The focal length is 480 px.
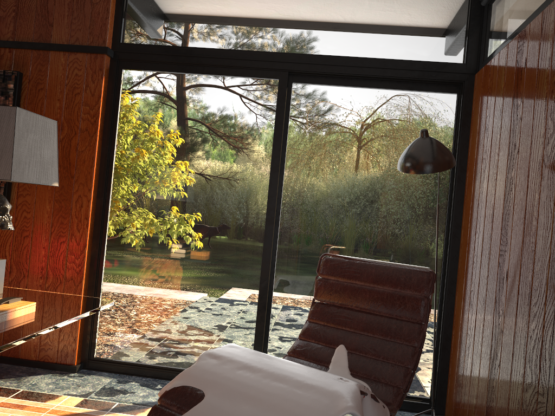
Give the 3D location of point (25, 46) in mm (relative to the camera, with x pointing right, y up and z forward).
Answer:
(-1549, 993, 2950)

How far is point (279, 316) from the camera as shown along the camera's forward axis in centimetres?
291

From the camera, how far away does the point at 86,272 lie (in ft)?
9.63

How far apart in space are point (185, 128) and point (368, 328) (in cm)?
161

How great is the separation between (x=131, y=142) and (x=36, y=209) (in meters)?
0.71

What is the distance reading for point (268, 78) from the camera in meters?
2.90

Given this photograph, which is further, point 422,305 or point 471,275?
point 471,275

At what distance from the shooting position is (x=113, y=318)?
9.71 ft

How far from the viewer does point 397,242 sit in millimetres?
2849

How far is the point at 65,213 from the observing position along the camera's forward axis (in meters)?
2.92

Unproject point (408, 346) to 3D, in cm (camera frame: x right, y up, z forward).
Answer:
(57, -60, 207)

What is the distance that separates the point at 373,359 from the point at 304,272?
35.4 inches

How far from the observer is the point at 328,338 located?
2235 millimetres

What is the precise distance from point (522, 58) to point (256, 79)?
1.46 metres

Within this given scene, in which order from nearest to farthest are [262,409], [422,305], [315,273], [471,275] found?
[262,409] → [422,305] → [471,275] → [315,273]

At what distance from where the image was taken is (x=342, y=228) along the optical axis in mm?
2883

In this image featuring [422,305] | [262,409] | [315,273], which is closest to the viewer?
[262,409]

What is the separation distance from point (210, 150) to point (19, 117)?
1268 millimetres

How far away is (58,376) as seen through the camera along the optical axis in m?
2.80

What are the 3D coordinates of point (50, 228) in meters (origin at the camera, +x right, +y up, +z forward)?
(-1.39, -0.13, 2.93)

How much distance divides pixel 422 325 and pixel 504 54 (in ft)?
4.41

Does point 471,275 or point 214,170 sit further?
point 214,170

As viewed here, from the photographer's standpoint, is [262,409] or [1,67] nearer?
[262,409]
